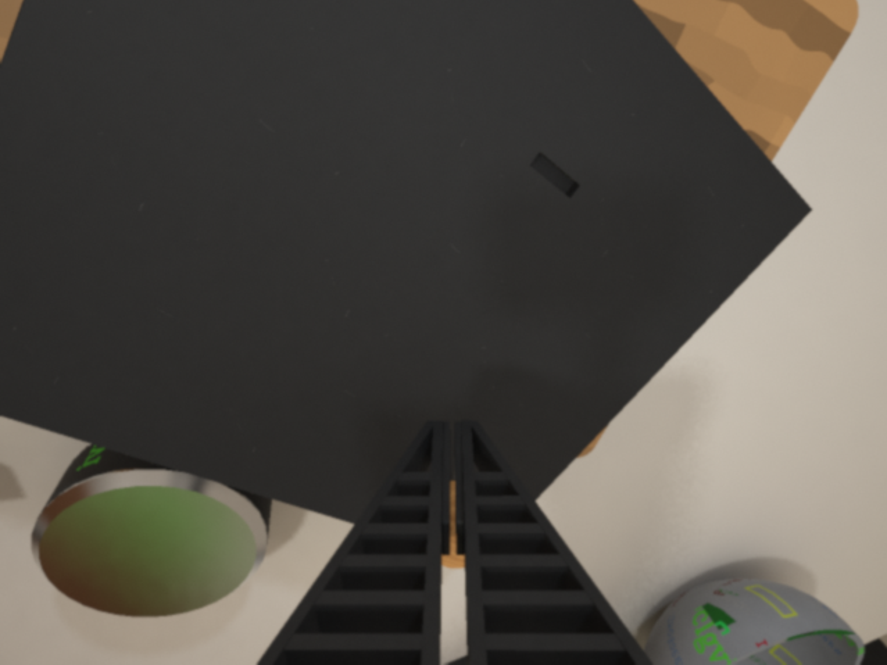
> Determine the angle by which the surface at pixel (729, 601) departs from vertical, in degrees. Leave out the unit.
28
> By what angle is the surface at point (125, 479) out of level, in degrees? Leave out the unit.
45
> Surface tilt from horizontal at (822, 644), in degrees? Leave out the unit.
76
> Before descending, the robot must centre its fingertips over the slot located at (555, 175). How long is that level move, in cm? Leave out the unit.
6
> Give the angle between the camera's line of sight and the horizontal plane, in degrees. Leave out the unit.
58
